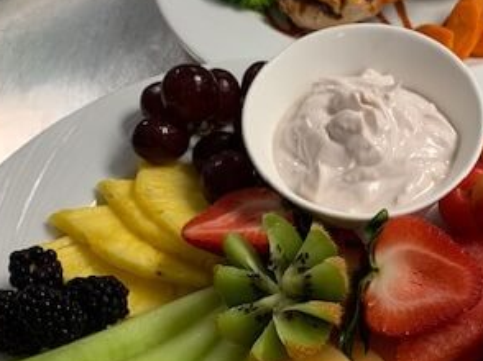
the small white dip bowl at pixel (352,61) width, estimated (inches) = 3.6
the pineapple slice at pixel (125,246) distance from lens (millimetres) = 494
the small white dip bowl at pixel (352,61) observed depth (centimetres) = 53.3
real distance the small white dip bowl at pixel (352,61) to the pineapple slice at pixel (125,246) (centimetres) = 11.9
